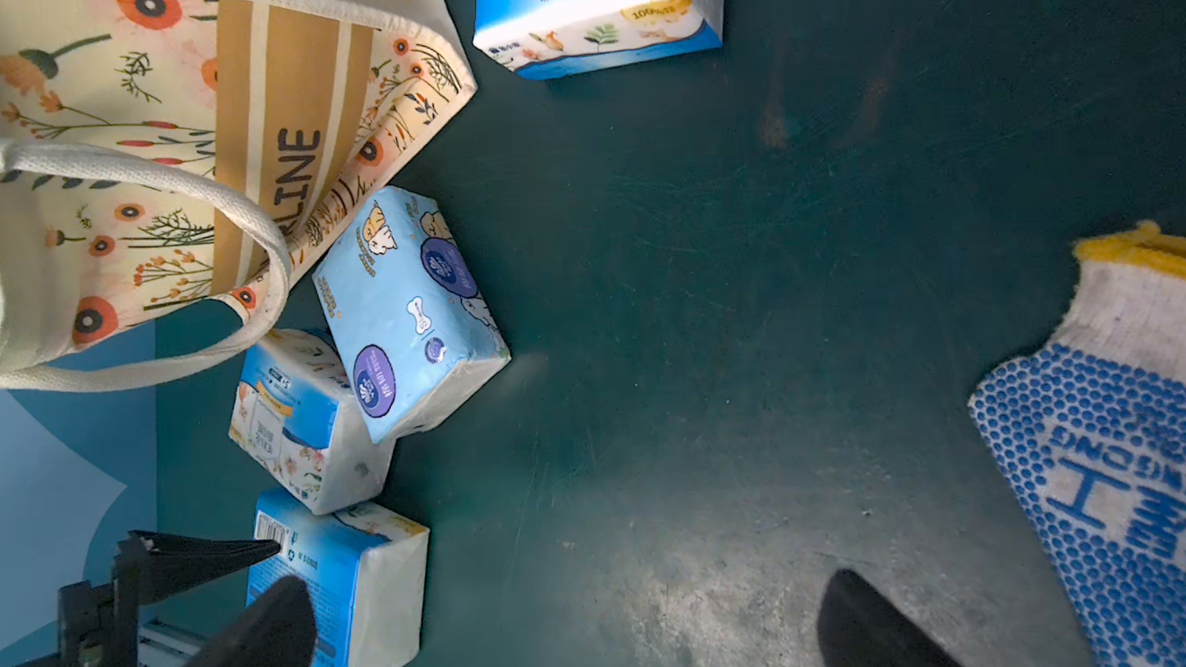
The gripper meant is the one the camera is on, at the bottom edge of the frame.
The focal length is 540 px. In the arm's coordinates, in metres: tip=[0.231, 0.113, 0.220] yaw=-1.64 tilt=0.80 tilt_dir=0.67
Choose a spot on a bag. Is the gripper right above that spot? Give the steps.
Bag: at (31, 56)
Where the gripper would land: (800, 454)
Error right in the image ≈ -0.290 m
Error up in the image ≈ 0.173 m
Image right, in the arm's axes = (cos(yaw), sin(yaw)) = (cos(-1.64), sin(-1.64)) = (-0.069, -0.998)
Image up, in the arm's axes = (-sin(yaw), cos(yaw)) = (0.998, -0.069)
Move = error right × image right + error up × image up = -0.290 × (-0.069, -0.998) + 0.173 × (0.998, -0.069) = (0.193, 0.277) m
Target = tip + move = (0.231, 0.113) + (0.193, 0.277) = (0.424, 0.390) m
Length of the move = √(0.193² + 0.277²) = 0.338 m
Lined up (within 0.02 m)? 0.338 ≥ 0.02, so no
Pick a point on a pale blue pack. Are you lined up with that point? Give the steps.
Pale blue pack: at (407, 314)
Where the gripper would land: (800, 454)
Error right in the image ≈ -0.224 m
Error up in the image ≈ 0.069 m
Image right, in the arm's axes = (cos(yaw), sin(yaw)) = (cos(-1.64), sin(-1.64)) = (-0.069, -0.998)
Image up, in the arm's axes = (-sin(yaw), cos(yaw)) = (0.998, -0.069)
Move = error right × image right + error up × image up = -0.224 × (-0.069, -0.998) + 0.069 × (0.998, -0.069) = (0.084, 0.219) m
Target = tip + move = (0.231, 0.113) + (0.084, 0.219) = (0.315, 0.332) m
Length of the move = √(0.084² + 0.219²) = 0.235 m
Lined up (within 0.02 m)? 0.235 ≥ 0.02, so no
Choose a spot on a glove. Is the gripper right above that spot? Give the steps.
Glove: at (1161, 475)
Where the gripper would land: (800, 454)
Error right in the image ≈ 0.120 m
Error up in the image ≈ 0.005 m (measured parallel to the ground, though from here the point appears below the landing spot)
Image right, in the arm's axes = (cos(yaw), sin(yaw)) = (cos(-1.64), sin(-1.64)) = (-0.069, -0.998)
Image up, in the arm's axes = (-sin(yaw), cos(yaw)) = (0.998, -0.069)
Move = error right × image right + error up × image up = 0.120 × (-0.069, -0.998) + 0.005 × (0.998, -0.069) = (-0.003, -0.120) m
Target = tip + move = (0.231, 0.113) + (-0.003, -0.120) = (0.228, -0.007) m
Length of the move = √((-0.003)² + (-0.120)²) = 0.120 m
Lined up (within 0.02 m)? 0.120 ≥ 0.02, so no
